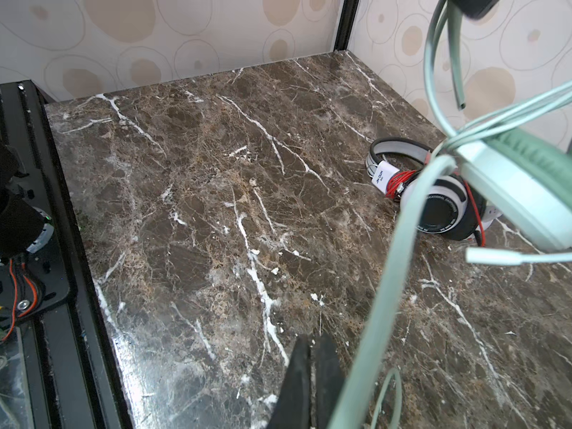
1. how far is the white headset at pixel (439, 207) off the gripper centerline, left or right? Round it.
right 19 cm
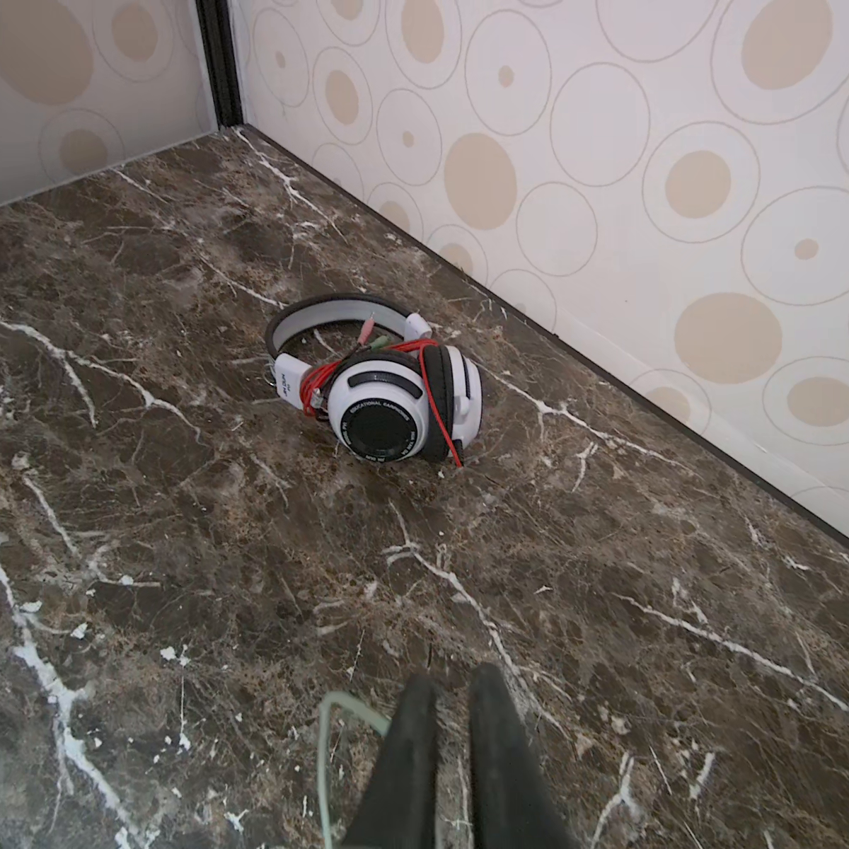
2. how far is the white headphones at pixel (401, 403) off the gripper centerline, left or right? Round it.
left 4 cm
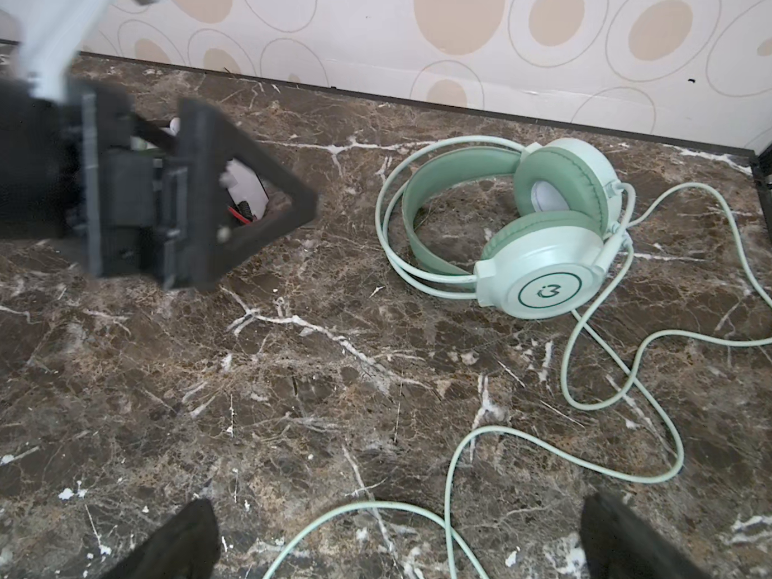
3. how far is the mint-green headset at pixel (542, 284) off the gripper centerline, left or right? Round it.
right 12 cm
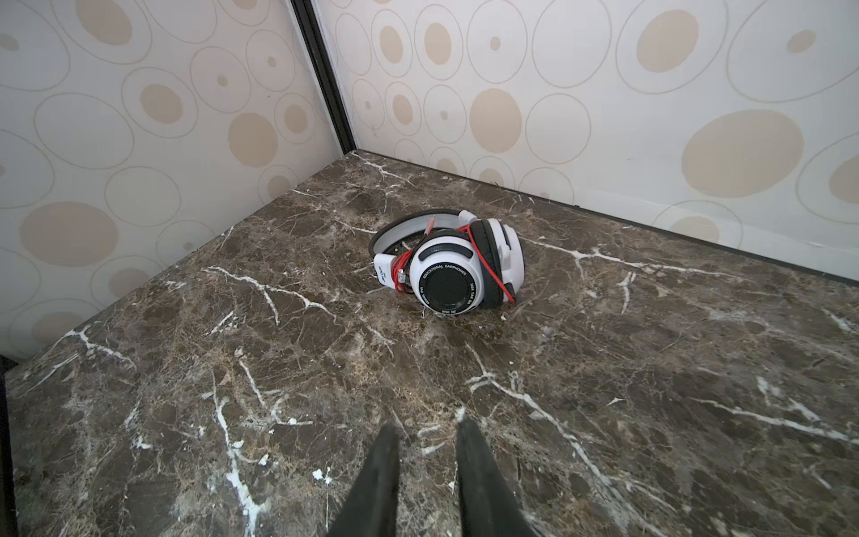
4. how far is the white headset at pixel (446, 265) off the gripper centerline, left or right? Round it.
right 2 cm
